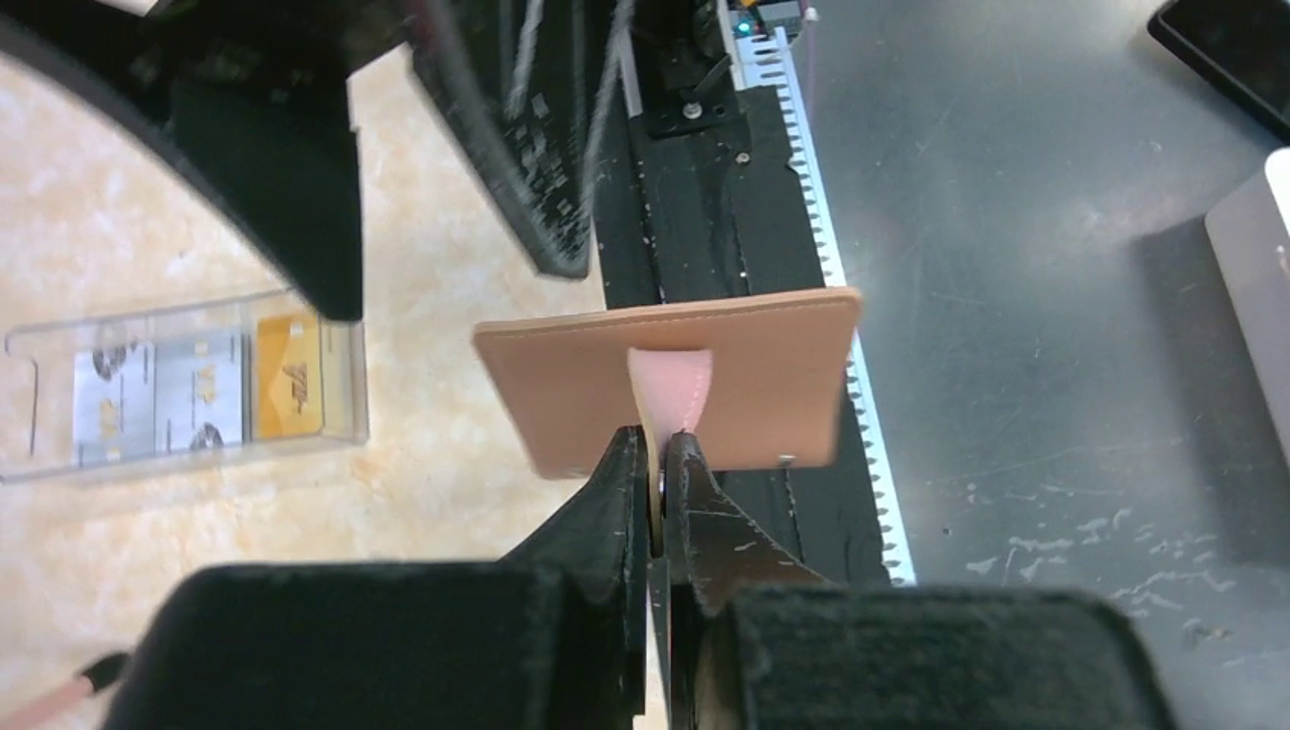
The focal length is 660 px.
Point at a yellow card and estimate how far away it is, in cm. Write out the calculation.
Position in the image: (288, 345)
Edges: (289, 315), (289, 435)
Apparent size = 435 - 315 = 120 px
Physical size ≈ 8.1 cm
Depth = focal length * physical size / apparent size = 660 * 8.1 / 120 = 44.5 cm
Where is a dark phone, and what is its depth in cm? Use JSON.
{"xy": [1225, 34], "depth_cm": 47.7}
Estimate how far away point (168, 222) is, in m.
0.487
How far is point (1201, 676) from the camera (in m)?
0.395
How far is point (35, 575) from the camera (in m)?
0.433
